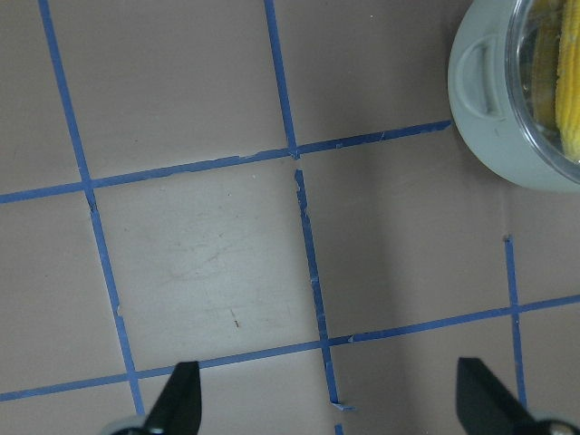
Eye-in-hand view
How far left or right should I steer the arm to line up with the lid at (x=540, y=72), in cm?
Right: 23.0 cm.
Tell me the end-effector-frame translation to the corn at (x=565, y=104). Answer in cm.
Right: 25.3 cm, then up: 14.2 cm, then forward: 26.1 cm.
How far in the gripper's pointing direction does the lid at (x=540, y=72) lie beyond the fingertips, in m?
0.266 m.
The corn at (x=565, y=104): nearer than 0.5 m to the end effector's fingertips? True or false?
True.
